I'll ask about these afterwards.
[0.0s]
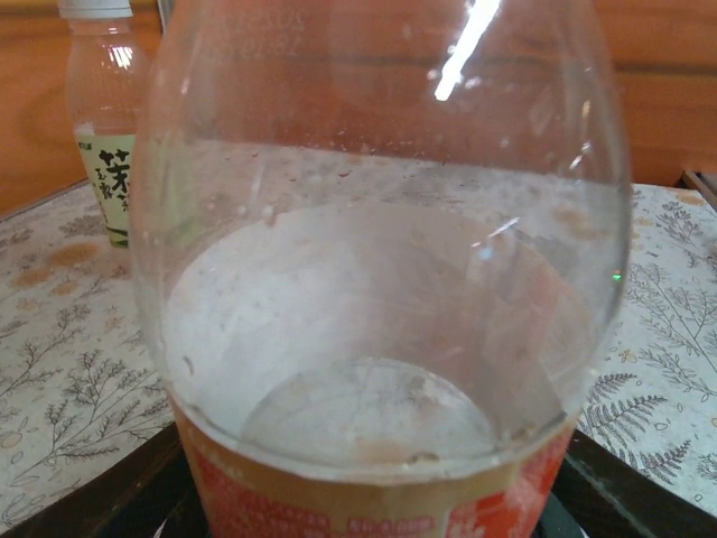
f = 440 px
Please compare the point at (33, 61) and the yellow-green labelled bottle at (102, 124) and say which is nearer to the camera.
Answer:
yellow-green labelled bottle at (102, 124)
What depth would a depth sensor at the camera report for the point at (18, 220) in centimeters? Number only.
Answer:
44.2
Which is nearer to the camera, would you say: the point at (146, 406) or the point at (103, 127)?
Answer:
point at (146, 406)
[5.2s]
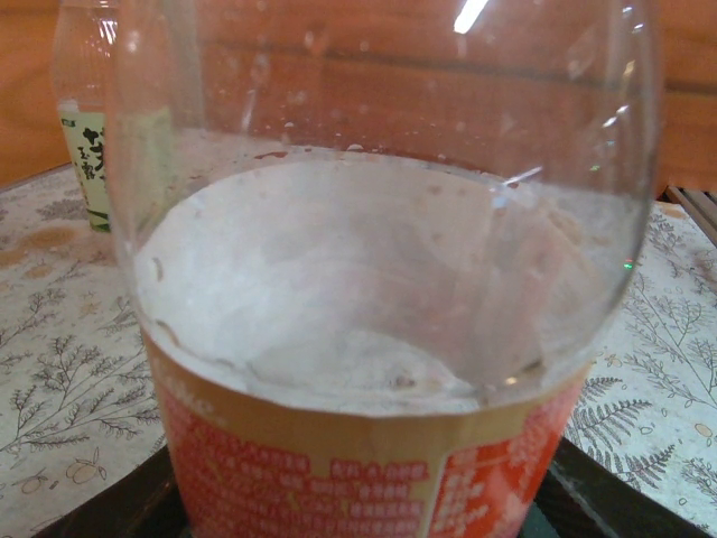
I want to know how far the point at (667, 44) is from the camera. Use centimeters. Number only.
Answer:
50.3
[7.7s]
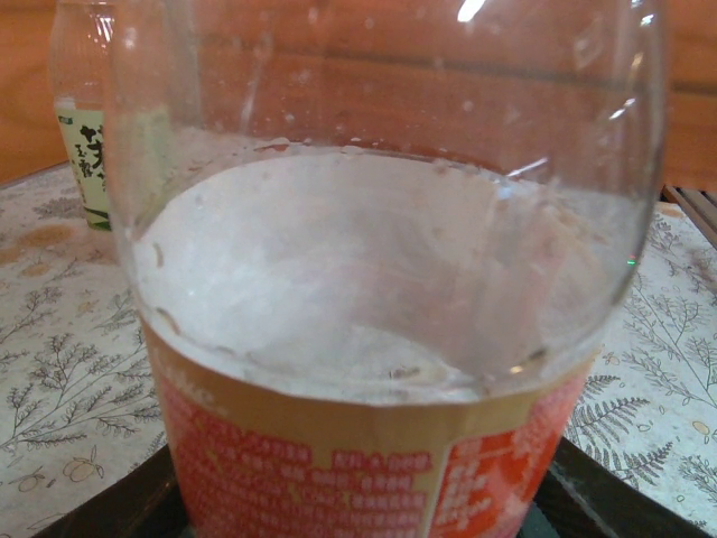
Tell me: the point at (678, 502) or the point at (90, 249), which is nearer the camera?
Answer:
point at (678, 502)
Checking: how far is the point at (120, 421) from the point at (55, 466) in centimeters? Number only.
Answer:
3.1
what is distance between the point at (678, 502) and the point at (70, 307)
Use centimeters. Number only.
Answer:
36.3
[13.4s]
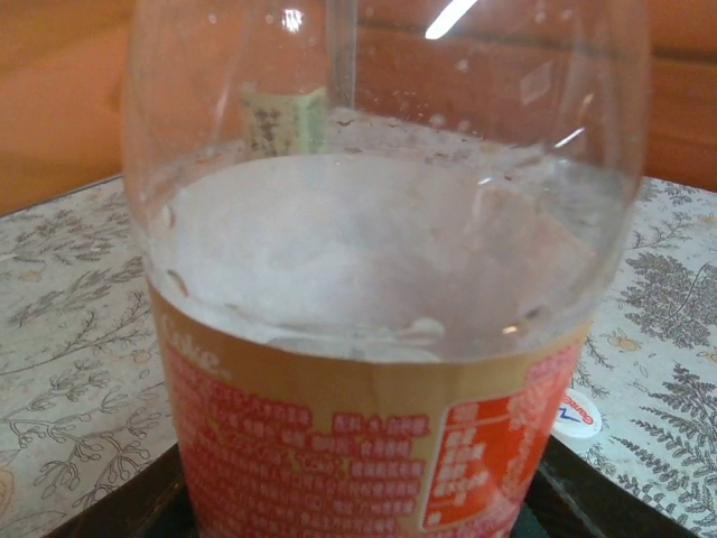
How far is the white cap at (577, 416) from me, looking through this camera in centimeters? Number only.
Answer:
21.5
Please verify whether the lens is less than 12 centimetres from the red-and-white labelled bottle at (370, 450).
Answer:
Yes.
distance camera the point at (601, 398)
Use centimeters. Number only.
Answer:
23.9
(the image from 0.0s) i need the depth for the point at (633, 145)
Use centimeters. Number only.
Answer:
56.2
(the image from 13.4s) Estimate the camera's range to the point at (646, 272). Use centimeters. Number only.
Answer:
34.3
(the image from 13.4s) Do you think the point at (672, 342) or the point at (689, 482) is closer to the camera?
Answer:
point at (689, 482)
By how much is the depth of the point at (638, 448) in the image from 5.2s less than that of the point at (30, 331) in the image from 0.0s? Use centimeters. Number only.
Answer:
7.3
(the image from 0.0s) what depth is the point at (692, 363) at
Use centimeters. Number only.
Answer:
27.7
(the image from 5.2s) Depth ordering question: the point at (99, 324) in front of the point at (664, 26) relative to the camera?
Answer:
Yes.
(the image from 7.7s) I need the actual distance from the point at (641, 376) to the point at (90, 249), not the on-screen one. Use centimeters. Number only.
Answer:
41.3
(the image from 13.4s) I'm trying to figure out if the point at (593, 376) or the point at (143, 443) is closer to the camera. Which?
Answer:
point at (143, 443)
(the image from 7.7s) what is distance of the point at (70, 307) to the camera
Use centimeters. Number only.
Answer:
29.1
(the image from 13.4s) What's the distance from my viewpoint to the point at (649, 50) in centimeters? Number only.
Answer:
48.7
